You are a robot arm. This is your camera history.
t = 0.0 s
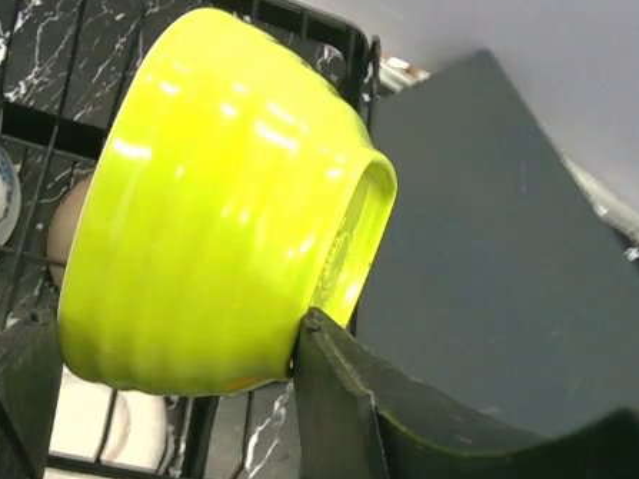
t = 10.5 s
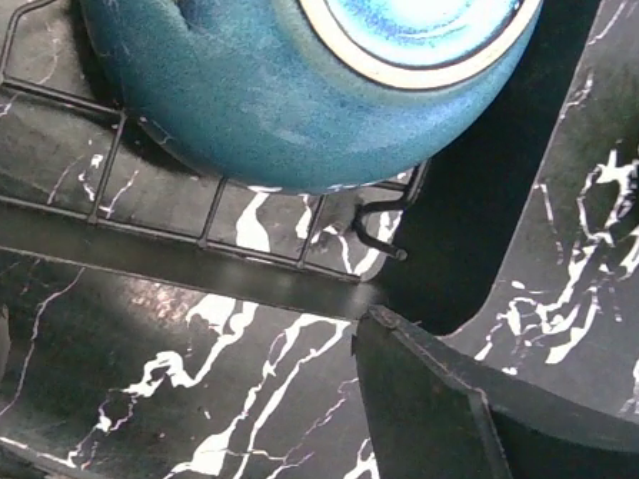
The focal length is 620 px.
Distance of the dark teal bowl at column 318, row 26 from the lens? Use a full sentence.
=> The distance from the camera to the dark teal bowl at column 318, row 26 is 120 millimeters.
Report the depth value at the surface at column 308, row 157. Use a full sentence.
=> The surface at column 308, row 157 appears at a camera distance of 147 millimeters.
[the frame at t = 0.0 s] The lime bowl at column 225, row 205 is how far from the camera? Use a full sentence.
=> The z-distance from the camera to the lime bowl at column 225, row 205 is 124 millimeters.
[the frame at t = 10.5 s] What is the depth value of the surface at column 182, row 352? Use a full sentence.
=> Judging by eye, the surface at column 182, row 352 is 225 millimeters from the camera.
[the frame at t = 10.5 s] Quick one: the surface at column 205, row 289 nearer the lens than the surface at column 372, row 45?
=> no
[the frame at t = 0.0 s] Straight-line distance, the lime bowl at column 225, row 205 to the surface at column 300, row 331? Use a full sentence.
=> The direct distance between the lime bowl at column 225, row 205 and the surface at column 300, row 331 works out to 32 millimeters.
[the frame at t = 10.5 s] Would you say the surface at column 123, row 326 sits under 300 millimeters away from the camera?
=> yes
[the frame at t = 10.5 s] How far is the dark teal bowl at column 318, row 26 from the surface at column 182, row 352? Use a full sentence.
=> Measured in 3D, the distance from the dark teal bowl at column 318, row 26 to the surface at column 182, row 352 is 143 millimeters.
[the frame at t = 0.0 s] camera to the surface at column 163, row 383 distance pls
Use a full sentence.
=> Relative to the camera, the surface at column 163, row 383 sits at a depth of 136 millimeters.
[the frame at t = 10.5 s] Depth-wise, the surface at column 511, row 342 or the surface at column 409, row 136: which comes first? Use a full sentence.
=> Of the surface at column 511, row 342 and the surface at column 409, row 136, the camera is closer to the surface at column 409, row 136.
